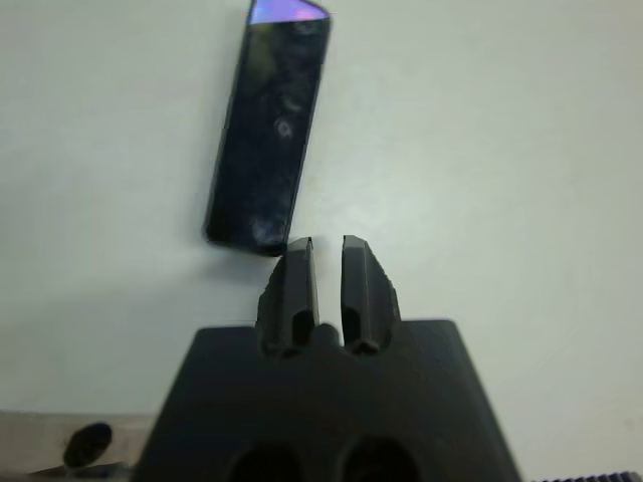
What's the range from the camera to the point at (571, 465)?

8.7 inches.

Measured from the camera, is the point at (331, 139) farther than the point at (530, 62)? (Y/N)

N.

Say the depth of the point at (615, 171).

8.3 inches.

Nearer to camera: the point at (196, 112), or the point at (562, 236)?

The point at (196, 112).

